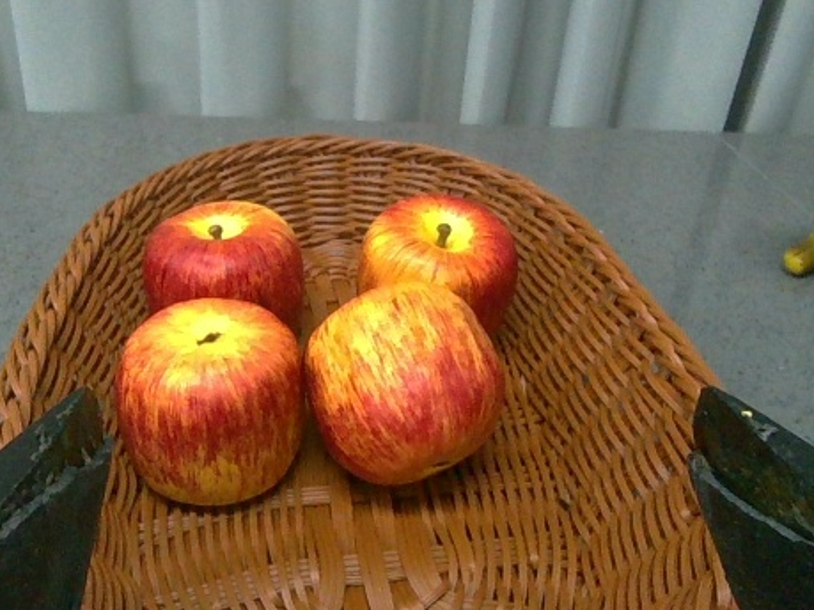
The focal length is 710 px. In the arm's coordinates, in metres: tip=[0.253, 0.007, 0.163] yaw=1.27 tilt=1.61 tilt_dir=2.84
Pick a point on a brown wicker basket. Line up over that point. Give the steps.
Brown wicker basket: at (591, 295)
Spot straight below the gripper: below the picture
Gap right in the picture ~ 0.109 m
Gap up in the picture ~ 0.178 m
Picture right, in the arm's axes = (cos(yaw), sin(yaw)) = (cos(1.27), sin(1.27)) = (0.296, 0.955)
Picture up, in the arm's axes = (-sin(yaw), cos(yaw)) = (-0.955, 0.296)
Move = gap right * picture right + gap up * picture up = 0.109 * (0.296, 0.955) + 0.178 * (-0.955, 0.296) = (-0.138, 0.157) m
New position = tip + move = (0.253, 0.007) + (-0.138, 0.157) = (0.115, 0.164) m
Length of the move = sqrt((-0.138)**2 + 0.157**2) = 0.209 m
Lined up before the move (within 0.02 m)? 0.209 >= 0.02, so no
